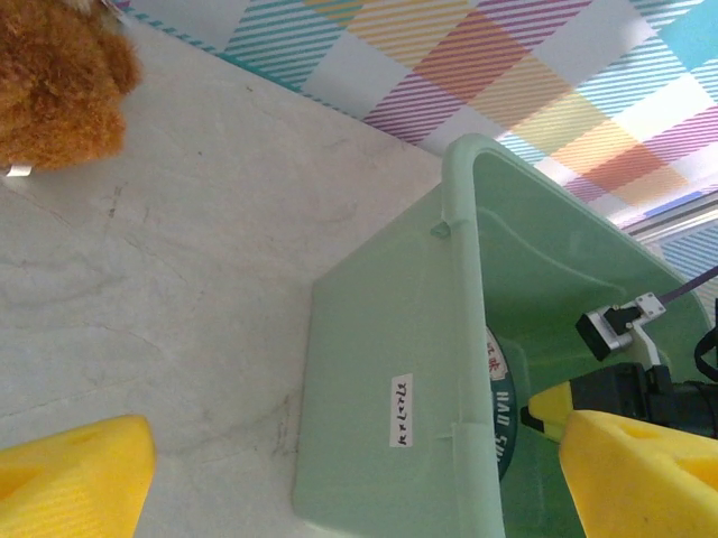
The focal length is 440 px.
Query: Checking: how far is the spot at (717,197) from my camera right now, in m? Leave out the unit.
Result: 0.717
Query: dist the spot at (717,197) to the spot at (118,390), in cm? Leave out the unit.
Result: 89.0
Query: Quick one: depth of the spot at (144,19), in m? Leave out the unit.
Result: 0.399
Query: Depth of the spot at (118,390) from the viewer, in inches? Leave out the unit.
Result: 10.8
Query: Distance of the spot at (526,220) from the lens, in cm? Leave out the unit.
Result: 33.1
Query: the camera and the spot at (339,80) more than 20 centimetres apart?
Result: Yes
